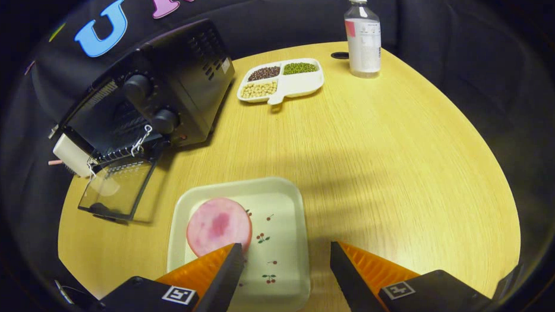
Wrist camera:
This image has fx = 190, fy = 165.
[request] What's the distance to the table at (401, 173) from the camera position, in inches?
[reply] That's 7.1 in.
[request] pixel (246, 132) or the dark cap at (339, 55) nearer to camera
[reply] Pixel (246, 132).
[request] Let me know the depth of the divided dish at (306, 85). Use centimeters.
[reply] About 31.2 cm from the camera.
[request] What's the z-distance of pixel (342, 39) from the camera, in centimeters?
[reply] About 59.3 cm.
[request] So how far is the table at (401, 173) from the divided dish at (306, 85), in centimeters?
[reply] roughly 22.4 cm
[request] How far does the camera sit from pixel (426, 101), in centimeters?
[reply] It's 23.7 cm away.
